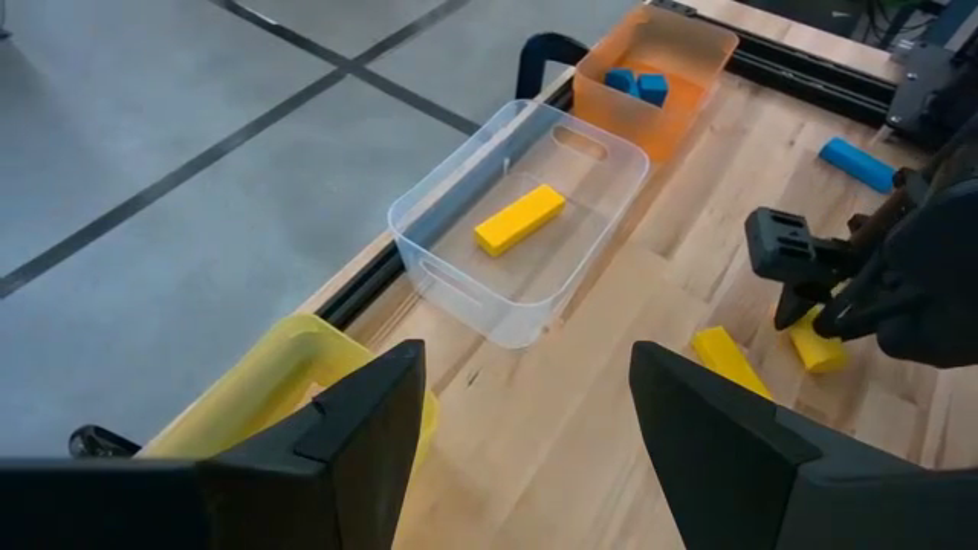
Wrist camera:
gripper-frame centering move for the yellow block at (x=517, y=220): right 11 millimeters / down 48 millimeters
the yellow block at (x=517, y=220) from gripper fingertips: 349 millimeters
